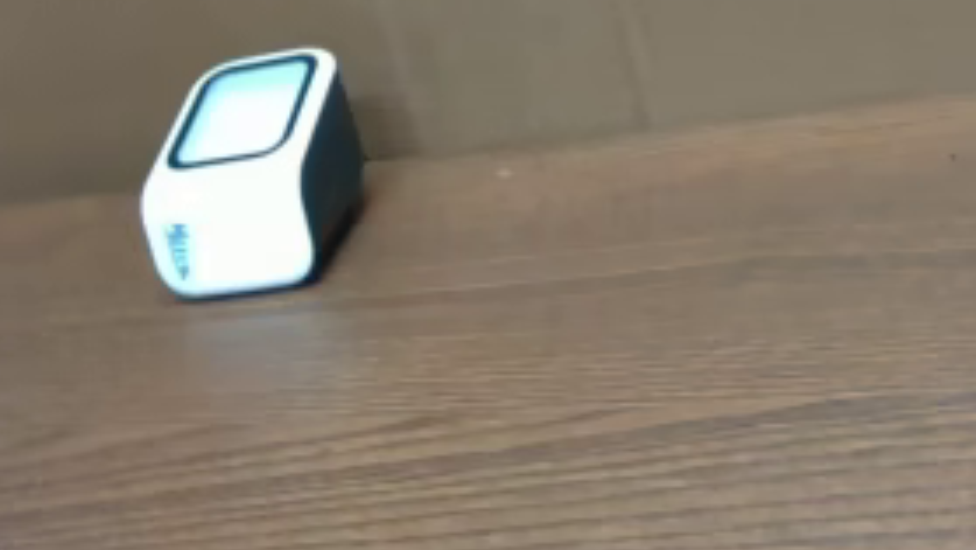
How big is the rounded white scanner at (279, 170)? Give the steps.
True span ≈ 11.7 cm
Opposite edges: (144, 195), (361, 155)
Span in the image = √((361 - 144)² + (195 - 155)²) = 221 px
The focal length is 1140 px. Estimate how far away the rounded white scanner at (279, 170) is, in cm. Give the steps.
Depth = focal length · true span / span in the image = 1140 · 11.7 / 221 = 60.4 cm
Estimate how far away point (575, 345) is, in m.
0.47
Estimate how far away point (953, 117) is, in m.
0.58
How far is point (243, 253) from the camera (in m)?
0.57
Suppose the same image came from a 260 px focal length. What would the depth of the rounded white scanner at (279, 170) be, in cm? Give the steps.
Depth = focal length · true span / span in the image = 260 · 11.7 / 221 = 13.8 cm
